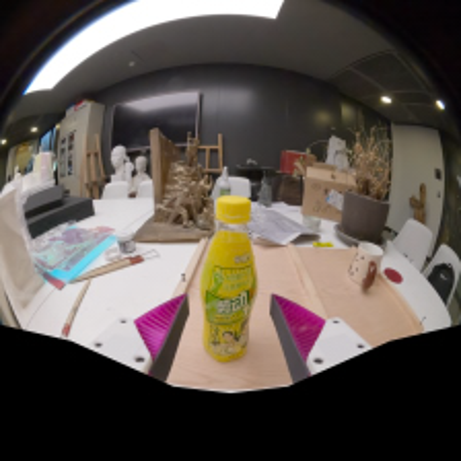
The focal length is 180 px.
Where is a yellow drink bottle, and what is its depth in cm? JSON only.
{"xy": [227, 282], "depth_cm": 15.9}
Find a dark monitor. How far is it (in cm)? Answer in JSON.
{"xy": [175, 114], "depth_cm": 210.7}
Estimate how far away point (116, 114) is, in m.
2.006
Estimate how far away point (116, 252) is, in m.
0.480
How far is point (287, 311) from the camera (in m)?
0.125
